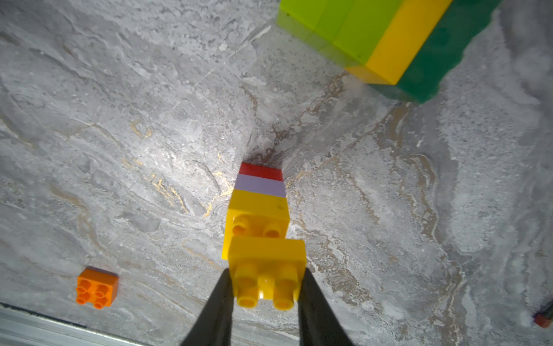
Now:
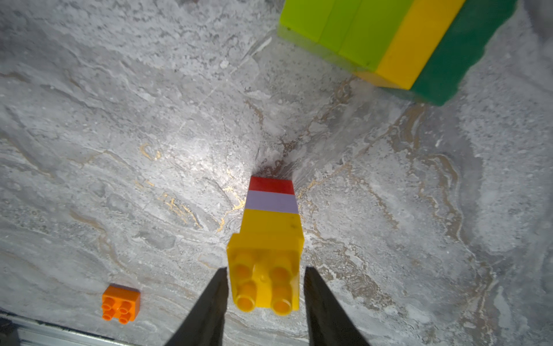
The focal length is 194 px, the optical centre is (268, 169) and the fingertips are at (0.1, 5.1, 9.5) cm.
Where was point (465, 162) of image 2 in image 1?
[442, 164]
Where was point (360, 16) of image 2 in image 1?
[354, 11]
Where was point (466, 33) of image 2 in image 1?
[447, 38]
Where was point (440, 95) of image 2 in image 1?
[422, 92]
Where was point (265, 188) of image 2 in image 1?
[256, 174]
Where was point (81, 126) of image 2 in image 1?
[70, 96]
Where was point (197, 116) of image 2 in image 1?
[191, 97]
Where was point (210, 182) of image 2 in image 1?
[200, 165]
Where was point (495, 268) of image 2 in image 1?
[464, 267]
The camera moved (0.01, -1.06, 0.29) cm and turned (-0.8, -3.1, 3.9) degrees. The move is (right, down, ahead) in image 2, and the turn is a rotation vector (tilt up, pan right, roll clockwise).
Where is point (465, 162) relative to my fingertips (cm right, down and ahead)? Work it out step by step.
Match in image 1: (442, 164)
Lens distortion: small
With the camera's turn undone = (442, 164) rotated by (0.8, 3.1, -3.9) degrees = (461, 148)
Parallax in y = 148 − 162 = -14 px
Pixels from centre = 148 − 169 = -21 px
Depth = (focal length × move down − pixels from centre × move ahead) / parallax = (194 × (-1.06) − (-21) × 0.29) / (-14) = (-205.64 − (-6.09)) / (-14) = -199.55 / (-14) = 14.3 cm
Right of the camera = (x − centre x) × depth / focal length = (465 − 268) × 14.3 / 194 = 14.5 cm
Down from the camera = (y − centre y) × depth / focal length = (162 − 169) × 14.3 / 194 = -0.5 cm
From the fingertips = (right, down, depth) − fingertips = (14.5, -0.5, 14.3) − (0.1, 5.1, 9.5) = (14.4, -5.6, 4.8) cm
Between the fingers? no
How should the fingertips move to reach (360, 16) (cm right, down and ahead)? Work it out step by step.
Match in image 1: (354, 11)
Lens distortion: small, but non-square pixels can throw off triangulation
Depth ≈ 8.1 cm
Right of the camera ≈ 3.9 cm
Down from the camera ≈ -6.0 cm
From the fingertips = (right, down, depth) − fingertips = (3.9, -6.0, 8.1) − (0.1, 5.1, 9.5) = (3.8, -11.1, -1.4) cm
Between the fingers? no
